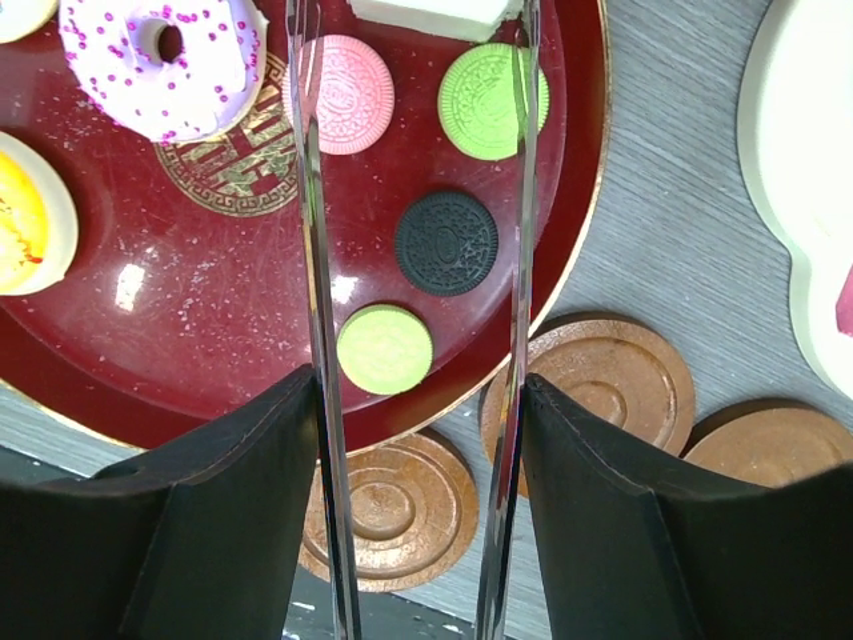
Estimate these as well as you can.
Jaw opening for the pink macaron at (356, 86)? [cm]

3.0 cm

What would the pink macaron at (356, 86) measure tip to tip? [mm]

42 mm

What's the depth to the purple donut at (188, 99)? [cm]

18.3 cm

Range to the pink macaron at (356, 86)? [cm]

20.7 cm

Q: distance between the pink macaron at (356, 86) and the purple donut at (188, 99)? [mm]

63 mm

